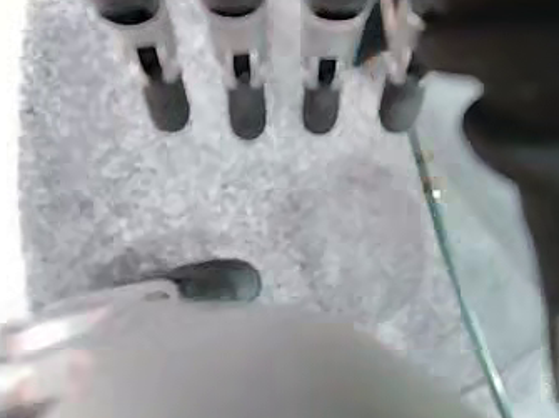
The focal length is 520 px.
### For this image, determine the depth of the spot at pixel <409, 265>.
715 mm

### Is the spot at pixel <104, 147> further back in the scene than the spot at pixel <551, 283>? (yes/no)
yes

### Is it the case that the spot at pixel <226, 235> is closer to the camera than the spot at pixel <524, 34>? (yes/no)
no

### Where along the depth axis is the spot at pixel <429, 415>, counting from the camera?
130 mm

